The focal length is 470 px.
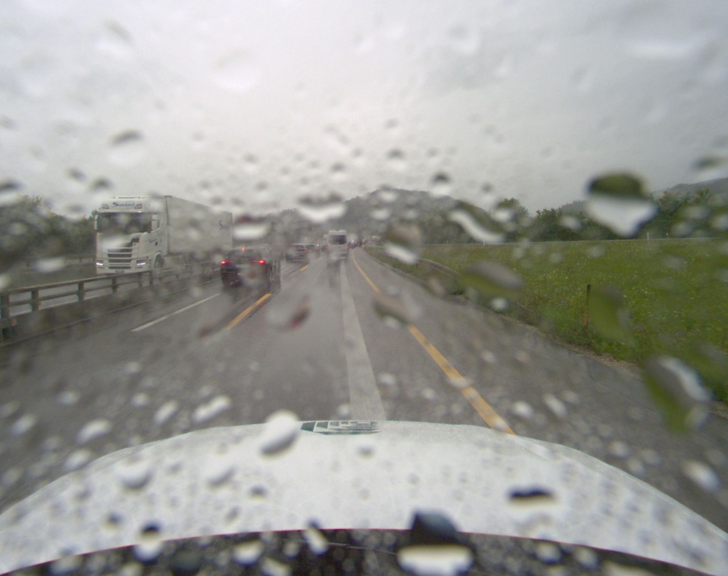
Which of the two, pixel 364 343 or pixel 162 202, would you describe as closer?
pixel 364 343

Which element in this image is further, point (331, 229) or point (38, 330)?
point (331, 229)

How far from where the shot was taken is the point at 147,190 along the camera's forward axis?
72.0 ft

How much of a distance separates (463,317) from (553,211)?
196 ft

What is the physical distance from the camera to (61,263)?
26.8 feet

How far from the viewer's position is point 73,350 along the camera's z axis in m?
9.48

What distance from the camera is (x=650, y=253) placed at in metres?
24.5

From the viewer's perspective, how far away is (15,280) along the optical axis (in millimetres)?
7722

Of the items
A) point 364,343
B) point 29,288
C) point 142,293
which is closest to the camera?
point 364,343

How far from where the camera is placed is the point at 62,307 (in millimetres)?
8333

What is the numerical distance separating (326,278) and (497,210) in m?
42.5

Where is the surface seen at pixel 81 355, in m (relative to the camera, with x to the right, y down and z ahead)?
(-5.71, 1.32, 9.35)

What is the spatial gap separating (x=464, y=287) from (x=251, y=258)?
716cm

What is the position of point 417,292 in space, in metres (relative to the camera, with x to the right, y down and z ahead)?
(1.58, 0.08, 14.33)

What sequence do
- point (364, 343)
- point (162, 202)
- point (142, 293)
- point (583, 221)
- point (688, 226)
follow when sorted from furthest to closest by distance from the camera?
point (583, 221) > point (688, 226) > point (162, 202) > point (142, 293) > point (364, 343)

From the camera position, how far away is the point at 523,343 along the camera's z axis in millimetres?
7315

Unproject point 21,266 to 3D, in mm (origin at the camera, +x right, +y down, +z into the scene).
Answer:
(-5978, -370, 7874)

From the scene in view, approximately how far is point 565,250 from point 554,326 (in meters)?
26.0

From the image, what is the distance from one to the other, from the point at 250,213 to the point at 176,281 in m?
3.30

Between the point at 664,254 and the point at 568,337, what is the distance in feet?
64.9

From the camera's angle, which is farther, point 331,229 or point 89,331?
point 331,229

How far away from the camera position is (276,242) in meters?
16.3

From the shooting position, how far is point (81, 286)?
945 centimetres
